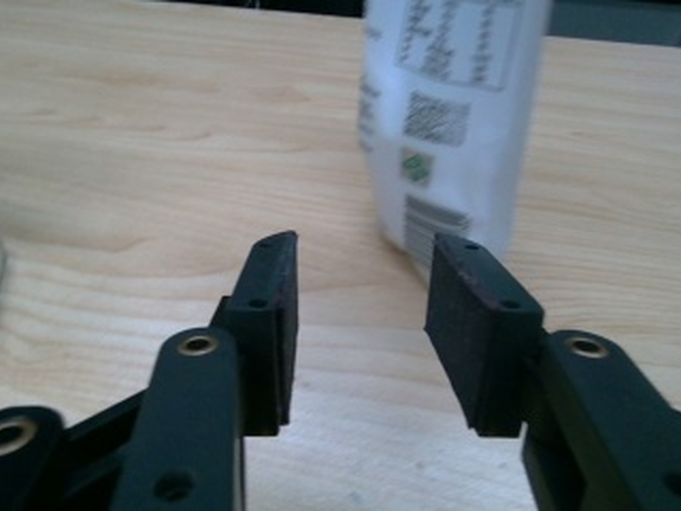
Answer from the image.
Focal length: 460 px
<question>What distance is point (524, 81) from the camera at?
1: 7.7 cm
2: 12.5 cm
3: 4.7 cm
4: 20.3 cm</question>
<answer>2</answer>
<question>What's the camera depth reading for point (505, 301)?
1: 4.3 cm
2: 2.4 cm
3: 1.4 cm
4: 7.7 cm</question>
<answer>4</answer>
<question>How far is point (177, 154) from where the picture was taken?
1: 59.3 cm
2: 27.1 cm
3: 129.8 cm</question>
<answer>2</answer>
